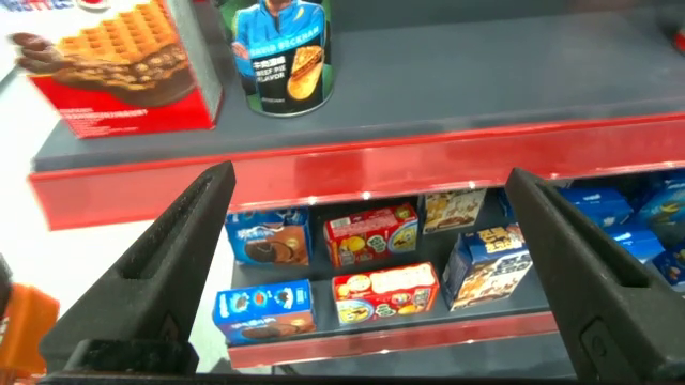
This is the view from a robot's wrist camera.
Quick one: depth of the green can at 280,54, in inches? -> I'd estimate 8.4in.
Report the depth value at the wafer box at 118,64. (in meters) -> I'd say 0.199m.
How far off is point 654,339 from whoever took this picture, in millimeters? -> 67mm or so.
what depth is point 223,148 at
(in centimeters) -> Around 23.5cm.
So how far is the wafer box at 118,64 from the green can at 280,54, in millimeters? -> It's about 93mm.
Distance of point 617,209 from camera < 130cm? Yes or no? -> yes
